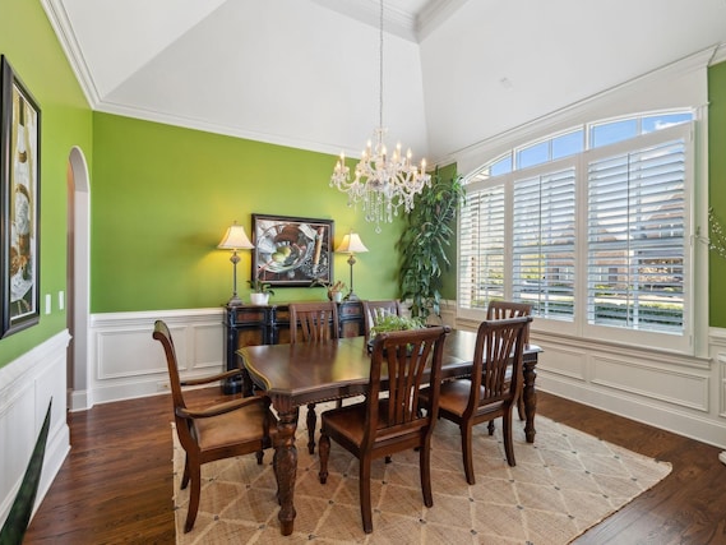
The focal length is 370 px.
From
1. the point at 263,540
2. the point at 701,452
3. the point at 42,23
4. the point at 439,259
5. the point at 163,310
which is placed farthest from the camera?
the point at 439,259

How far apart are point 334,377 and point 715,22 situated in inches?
149

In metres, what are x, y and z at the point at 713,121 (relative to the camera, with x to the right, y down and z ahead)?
(2.77, -1.19, 2.95)

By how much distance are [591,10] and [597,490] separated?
3.62m

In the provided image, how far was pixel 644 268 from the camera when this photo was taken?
3303mm

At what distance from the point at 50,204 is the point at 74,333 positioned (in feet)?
5.46

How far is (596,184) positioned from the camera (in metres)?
3.68

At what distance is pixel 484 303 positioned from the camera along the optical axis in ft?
16.0

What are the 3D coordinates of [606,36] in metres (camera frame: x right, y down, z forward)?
(2.09, -2.02, 3.20)

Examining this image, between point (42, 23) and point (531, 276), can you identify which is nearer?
point (42, 23)

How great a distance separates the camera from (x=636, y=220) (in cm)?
337

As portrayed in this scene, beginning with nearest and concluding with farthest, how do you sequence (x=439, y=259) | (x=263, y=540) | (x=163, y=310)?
(x=263, y=540) → (x=163, y=310) → (x=439, y=259)

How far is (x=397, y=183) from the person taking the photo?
3.05 m

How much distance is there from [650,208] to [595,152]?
30.9 inches

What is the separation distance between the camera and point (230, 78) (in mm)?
3940

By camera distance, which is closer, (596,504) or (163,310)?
(596,504)

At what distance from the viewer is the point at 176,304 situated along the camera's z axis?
13.5 ft

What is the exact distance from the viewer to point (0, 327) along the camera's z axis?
1.69m

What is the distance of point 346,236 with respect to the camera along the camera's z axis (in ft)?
15.9

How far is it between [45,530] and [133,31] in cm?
344

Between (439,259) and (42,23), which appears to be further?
(439,259)

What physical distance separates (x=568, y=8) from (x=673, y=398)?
3417 millimetres

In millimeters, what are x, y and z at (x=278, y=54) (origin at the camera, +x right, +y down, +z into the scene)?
(-875, -2263, 3855)
